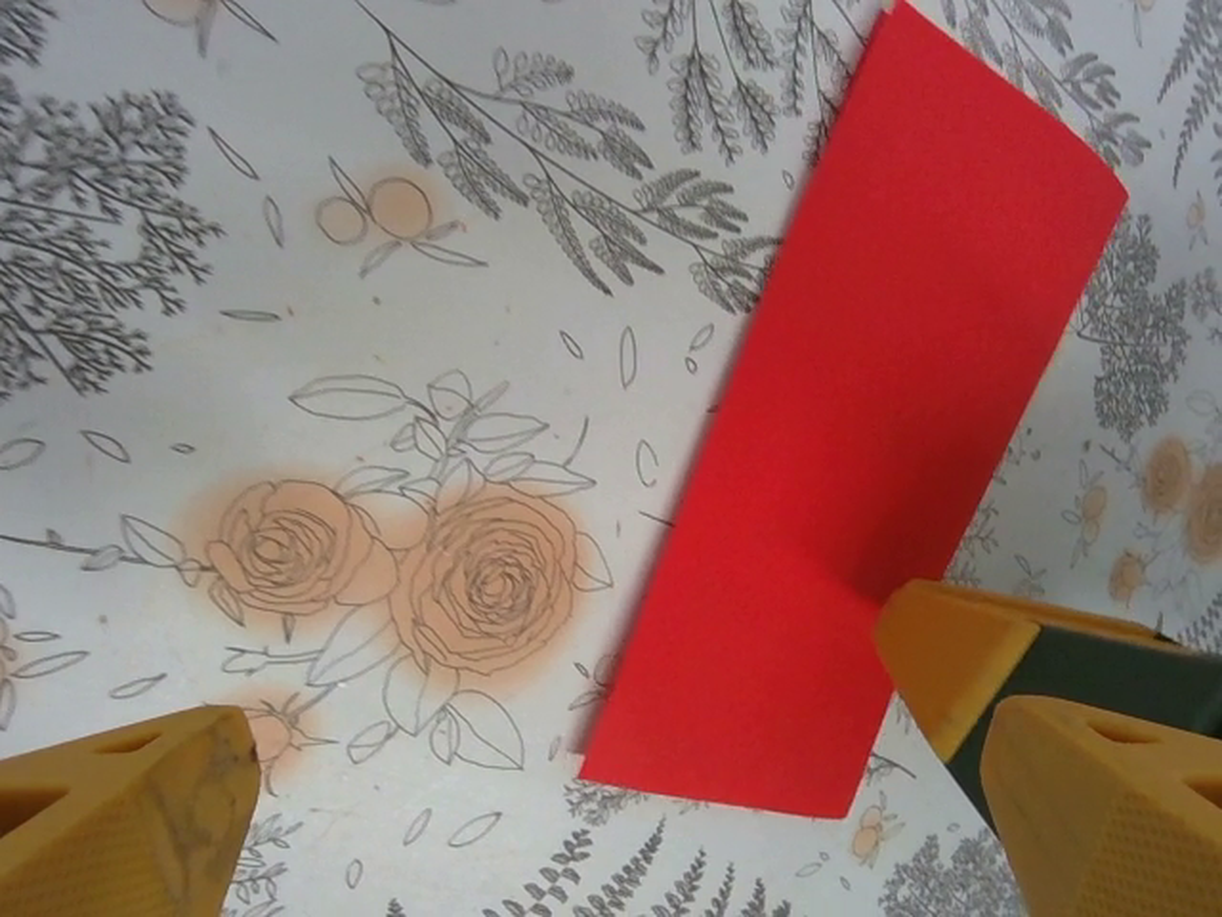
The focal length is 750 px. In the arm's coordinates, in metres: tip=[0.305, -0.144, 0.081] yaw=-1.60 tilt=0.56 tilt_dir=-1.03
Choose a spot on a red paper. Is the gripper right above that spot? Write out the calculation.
Red paper: at (957, 214)
Going straight down, the gripper lands at: (457, 582)
Gap right in the image ~ 0.140 m
Gap up in the image ~ 0.080 m
Image right, in the arm's axes = (cos(yaw), sin(yaw)) = (cos(-1.60), sin(-1.60)) = (-0.029, -1.000)
Image up, in the arm's axes = (-sin(yaw), cos(yaw)) = (1.000, -0.029)
Move = gap right * image right + gap up * image up = 0.140 * (-0.029, -1.000) + 0.080 * (1.000, -0.029) = (0.076, -0.142) m
Target = tip + move = (0.305, -0.144) + (0.076, -0.142) = (0.381, -0.286) m
Length of the move = sqrt(0.076**2 + (-0.142)**2) = 0.161 m
Lined up (within 0.02 m)? 0.161 >= 0.02, so no
